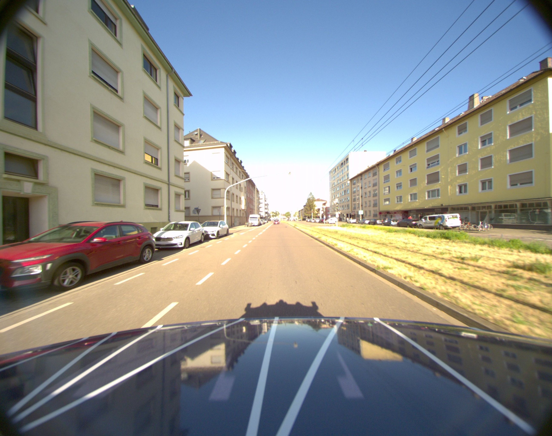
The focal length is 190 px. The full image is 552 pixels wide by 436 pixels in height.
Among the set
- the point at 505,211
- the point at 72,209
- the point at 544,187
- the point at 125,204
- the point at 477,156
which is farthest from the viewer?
the point at 505,211

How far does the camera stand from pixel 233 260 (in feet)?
26.0

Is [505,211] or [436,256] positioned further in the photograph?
[505,211]

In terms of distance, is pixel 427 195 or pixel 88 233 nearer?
pixel 88 233

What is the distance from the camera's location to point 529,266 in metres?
5.73

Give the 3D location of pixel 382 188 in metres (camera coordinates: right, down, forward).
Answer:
(26.31, -7.85, 48.24)

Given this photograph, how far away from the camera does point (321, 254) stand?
904 cm

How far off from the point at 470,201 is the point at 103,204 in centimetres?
3878

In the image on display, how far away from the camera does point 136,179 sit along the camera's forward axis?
12.4m

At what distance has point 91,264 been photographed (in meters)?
5.04

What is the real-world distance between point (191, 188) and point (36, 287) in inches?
1285

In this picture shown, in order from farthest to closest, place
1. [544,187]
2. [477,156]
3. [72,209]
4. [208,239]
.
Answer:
1. [477,156]
2. [544,187]
3. [208,239]
4. [72,209]

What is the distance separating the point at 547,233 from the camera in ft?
58.1

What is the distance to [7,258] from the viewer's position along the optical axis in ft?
13.3

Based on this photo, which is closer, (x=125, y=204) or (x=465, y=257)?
(x=465, y=257)

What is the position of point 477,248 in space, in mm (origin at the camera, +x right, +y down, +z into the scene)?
(8834, 1260, 8520)

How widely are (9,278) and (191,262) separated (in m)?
4.47

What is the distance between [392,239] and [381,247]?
3.59m

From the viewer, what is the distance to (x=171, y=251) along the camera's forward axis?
34.0 feet

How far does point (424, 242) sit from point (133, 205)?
58.0 feet

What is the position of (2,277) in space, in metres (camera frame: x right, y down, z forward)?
(-5.23, 1.09, 3.69)

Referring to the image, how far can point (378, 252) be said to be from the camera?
8372 mm

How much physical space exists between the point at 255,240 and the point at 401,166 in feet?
132
